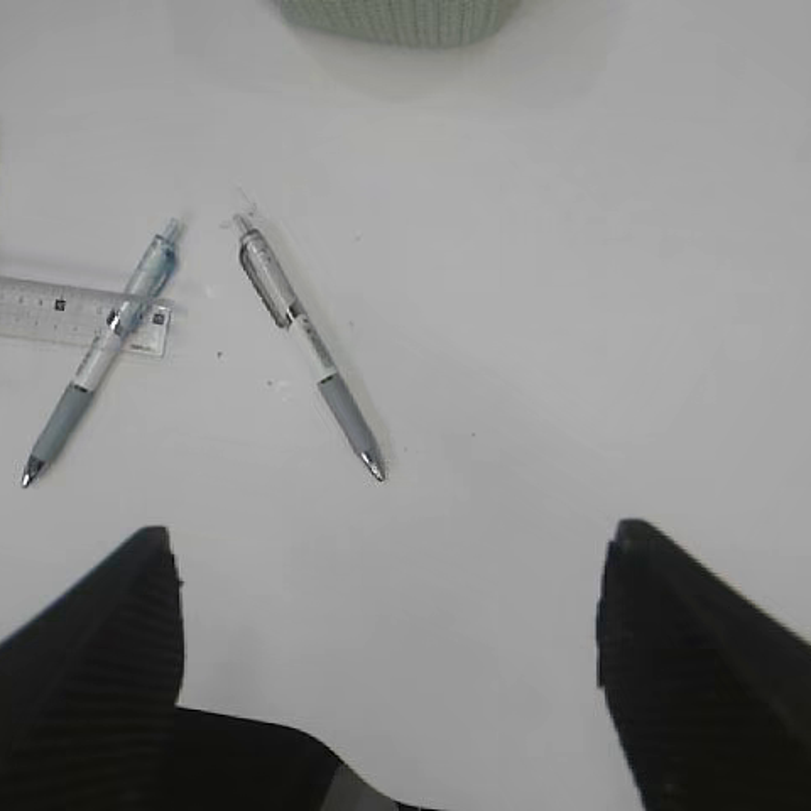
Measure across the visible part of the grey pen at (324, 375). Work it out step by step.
Actual span: about 15.2 cm
Edges: (234, 218), (384, 480)
Span in the image = sqrt((384 - 234)^2 + (480 - 218)^2) = 302 px
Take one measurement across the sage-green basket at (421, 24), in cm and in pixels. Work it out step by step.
Actual span: about 9.9 cm
Edges: (301, 23), (502, 23)
Span in the image = 502 - 301 = 201 px
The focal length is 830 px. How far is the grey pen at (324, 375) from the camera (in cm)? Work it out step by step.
Distance = focal length * actual span / span in the image = 830 * 15.2 / 302 = 41.8 cm
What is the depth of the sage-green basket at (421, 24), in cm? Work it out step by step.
Distance = focal length * actual span / span in the image = 830 * 9.9 / 201 = 40.9 cm
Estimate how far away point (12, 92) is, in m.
0.438
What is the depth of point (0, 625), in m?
0.408
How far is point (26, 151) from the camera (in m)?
0.434
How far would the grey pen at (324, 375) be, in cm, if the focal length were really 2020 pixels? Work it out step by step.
Distance = focal length * actual span / span in the image = 2020 * 15.2 / 302 = 101.7 cm
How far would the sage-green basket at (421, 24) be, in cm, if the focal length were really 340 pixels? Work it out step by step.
Distance = focal length * actual span / span in the image = 340 * 9.9 / 201 = 16.7 cm
